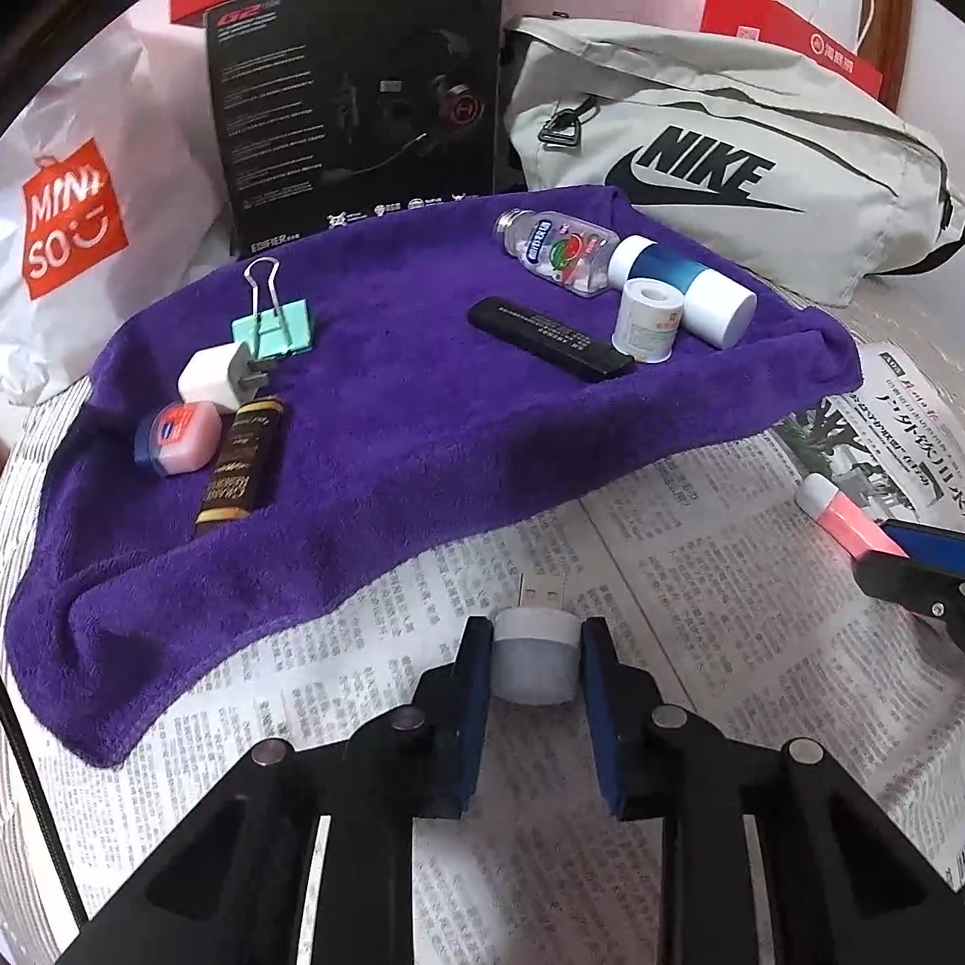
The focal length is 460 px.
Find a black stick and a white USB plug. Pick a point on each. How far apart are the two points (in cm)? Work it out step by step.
Black stick: pixel (550, 340), depth ≈ 18.6 cm
White USB plug: pixel (534, 658), depth ≈ 10.6 cm
Gap in the image plane ≈ 11.0 cm
Depth gap = 18.6 - 10.6 = 8.0 cm
Total distance = √(gap in the image plane² + depth gap²) = √(11.0² + 8.0²) = 13.6 cm
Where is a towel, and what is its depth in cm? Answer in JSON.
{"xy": [407, 416], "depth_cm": 17.0}
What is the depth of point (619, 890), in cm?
8.7
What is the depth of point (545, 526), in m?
0.151
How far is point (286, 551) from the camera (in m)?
0.108
